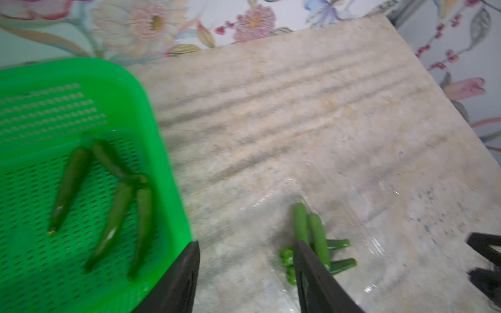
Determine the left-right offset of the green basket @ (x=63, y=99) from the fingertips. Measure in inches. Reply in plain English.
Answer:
Lining my fingers up with the green basket @ (x=63, y=99) takes a sideways move of 8.4 in to the left.
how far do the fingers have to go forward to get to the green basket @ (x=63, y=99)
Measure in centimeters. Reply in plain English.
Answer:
The approach-axis offset between the TCP and the green basket @ (x=63, y=99) is 14.4 cm.
